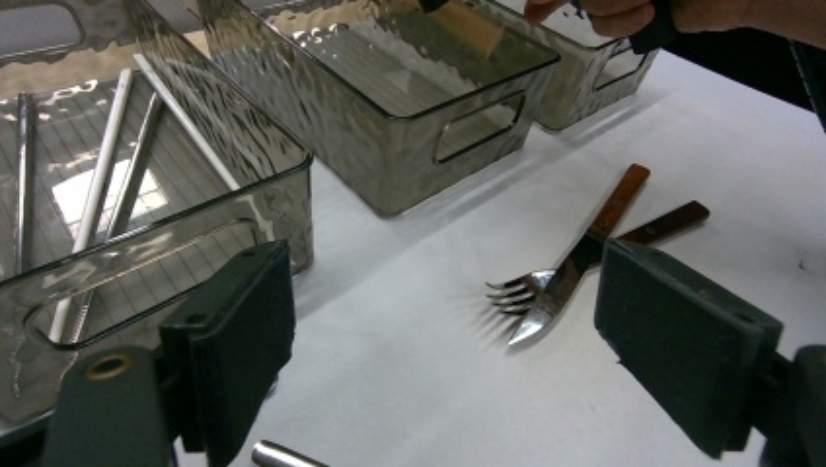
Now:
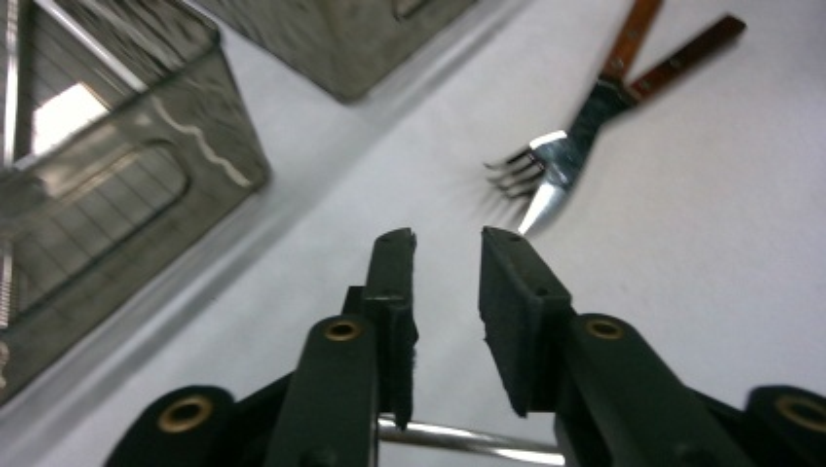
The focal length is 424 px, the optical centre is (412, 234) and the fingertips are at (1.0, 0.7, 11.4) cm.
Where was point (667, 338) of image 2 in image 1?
[627, 460]
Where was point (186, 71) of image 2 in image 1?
[276, 177]
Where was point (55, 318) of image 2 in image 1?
[115, 342]
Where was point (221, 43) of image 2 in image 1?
[310, 164]
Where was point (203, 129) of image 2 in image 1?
[273, 220]
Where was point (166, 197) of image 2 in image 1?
[226, 264]
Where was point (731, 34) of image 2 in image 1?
[697, 216]
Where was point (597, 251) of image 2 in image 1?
[572, 372]
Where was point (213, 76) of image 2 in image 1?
[291, 183]
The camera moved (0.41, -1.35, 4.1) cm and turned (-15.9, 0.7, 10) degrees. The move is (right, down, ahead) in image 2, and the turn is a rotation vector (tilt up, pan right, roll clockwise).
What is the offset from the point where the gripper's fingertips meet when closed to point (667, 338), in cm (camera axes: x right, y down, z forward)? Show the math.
In image 1: (627, 460)
Lens distortion: small
With the camera's turn undone = (627, 460) rotated by (15.9, -0.7, -10) degrees = (625, 290)
Parallax in y = 290 - 338 = -48 px
Pixels from centre = 290 - 234 = 56 px
Depth = (focal length * move down - pixels from centre * move ahead) / parallax = (424 * (-1.35) - 56 * 4.1) / (-48) = (-572.4 - 229.6) / (-48) = -802 / (-48) = 16.7 cm
Right of the camera = (x - centre x) * depth / focal length = (667 - 412) * 16.7 / 424 = 10.0 cm
Down from the camera = (y - centre y) * depth / focal length = (338 - 234) * 16.7 / 424 = 4.1 cm
From the fingertips = (right, down, depth) - fingertips = (10.0, 4.1, 16.7) - (1.0, 0.7, 11.4) = (9.0, 3.4, 5.3) cm
Between the fingers? no
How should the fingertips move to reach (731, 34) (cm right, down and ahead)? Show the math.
In image 1: (697, 216)
Lens distortion: small
With the camera's turn undone = (697, 216) rotated by (15.9, -0.7, -10) degrees = (690, 41)
Parallax in x = 690 - 731 = -41 px
Pixels from centre = 690 - 412 = 278 px
Depth = (focal length * move right - pixels from centre * move ahead) / parallax = (424 * 0.41 - 278 * 4.1) / (-41) = (173.84 - 1139.8) / (-41) = -965.96 / (-41) = 23.6 cm
Right of the camera ≈ 17.9 cm
Down from the camera ≈ -11.3 cm
From the fingertips = (right, down, depth) - fingertips = (17.9, -11.3, 23.6) - (1.0, 0.7, 11.4) = (16.9, -12.0, 12.2) cm
Between the fingers? no
